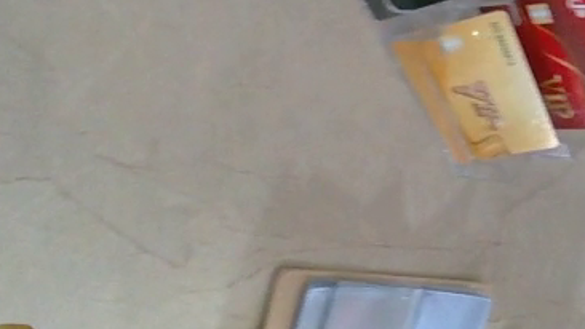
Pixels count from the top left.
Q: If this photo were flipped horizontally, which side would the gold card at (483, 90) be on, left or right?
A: left
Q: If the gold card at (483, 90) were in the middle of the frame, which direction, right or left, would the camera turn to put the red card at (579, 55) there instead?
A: right
